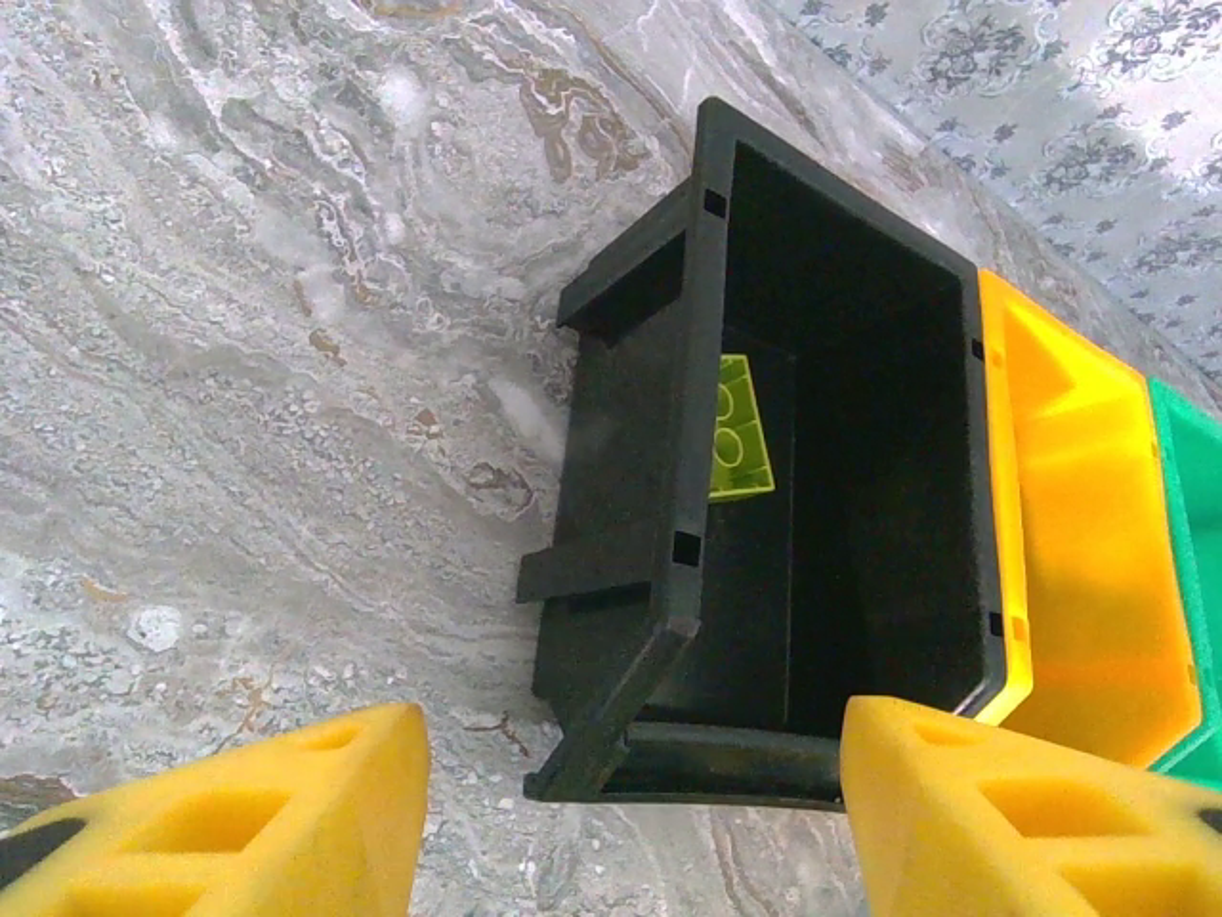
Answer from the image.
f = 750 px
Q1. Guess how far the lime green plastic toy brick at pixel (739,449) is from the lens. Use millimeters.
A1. 246 mm.

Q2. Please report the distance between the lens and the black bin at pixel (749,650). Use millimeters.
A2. 258 mm.

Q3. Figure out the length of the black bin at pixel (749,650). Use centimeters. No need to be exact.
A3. 19 cm.

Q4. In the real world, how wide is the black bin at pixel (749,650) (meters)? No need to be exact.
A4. 0.13 m.

